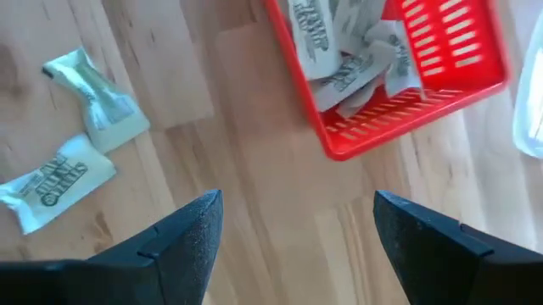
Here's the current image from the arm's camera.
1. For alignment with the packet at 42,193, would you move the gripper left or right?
left
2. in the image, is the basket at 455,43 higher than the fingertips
yes
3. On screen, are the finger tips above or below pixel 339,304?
above
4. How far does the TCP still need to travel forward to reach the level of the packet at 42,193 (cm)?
5.3 centimeters
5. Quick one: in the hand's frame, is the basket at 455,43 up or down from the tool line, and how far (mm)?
60 millimeters up
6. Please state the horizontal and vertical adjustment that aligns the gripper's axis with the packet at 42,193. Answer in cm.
15.4 centimeters to the left and 2.6 centimeters down
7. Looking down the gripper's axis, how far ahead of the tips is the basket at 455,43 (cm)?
8.3 centimeters
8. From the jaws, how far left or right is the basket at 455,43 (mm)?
99 millimeters to the right
